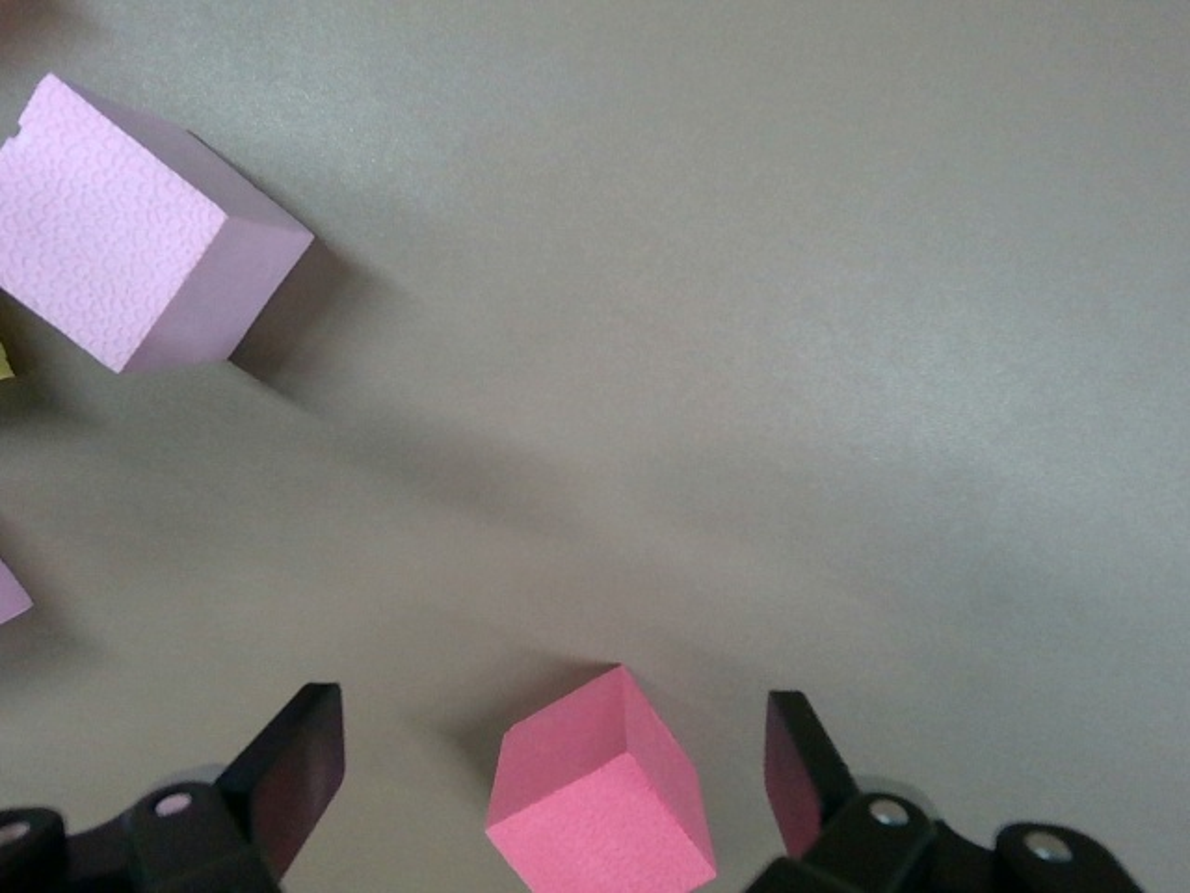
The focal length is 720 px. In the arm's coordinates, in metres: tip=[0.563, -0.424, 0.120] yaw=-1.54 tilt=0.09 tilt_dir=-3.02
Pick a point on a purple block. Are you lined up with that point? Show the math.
Purple block: at (13, 603)
Where the gripper would land: (572, 554)
Gap right in the picture ≈ -0.226 m
Gap up in the picture ≈ -0.014 m
Picture right, in the arm's axes = (cos(yaw), sin(yaw)) = (cos(-1.54), sin(-1.54)) = (0.031, -1.000)
Picture up, in the arm's axes = (-sin(yaw), cos(yaw)) = (1.000, 0.031)
Move = gap right × picture right + gap up × picture up = -0.226 × (0.031, -1.000) + (-0.014) × (1.000, 0.031) = (-0.021, 0.226) m
Target = tip + move = (0.563, -0.424) + (-0.021, 0.226) = (0.542, -0.198) m
Length of the move = √((-0.021)² + 0.226²) = 0.227 m
Lined up (within 0.02 m)? 0.227 ≥ 0.02, so no
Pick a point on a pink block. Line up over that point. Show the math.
Pink block: at (597, 799)
Where the gripper would land: (572, 554)
Gap right in the picture ≈ 0.008 m
Gap up in the picture ≈ -0.068 m
Picture right, in the arm's axes = (cos(yaw), sin(yaw)) = (cos(-1.54), sin(-1.54)) = (0.031, -1.000)
Picture up, in the arm's axes = (-sin(yaw), cos(yaw)) = (1.000, 0.031)
Move = gap right × picture right + gap up × picture up = 0.008 × (0.031, -1.000) + (-0.068) × (1.000, 0.031) = (-0.068, -0.010) m
Target = tip + move = (0.563, -0.424) + (-0.068, -0.010) = (0.495, -0.434) m
Length of the move = √((-0.068)² + (-0.010)²) = 0.069 m
Already lined up (within 0.02 m)? 0.069 ≥ 0.02, so no
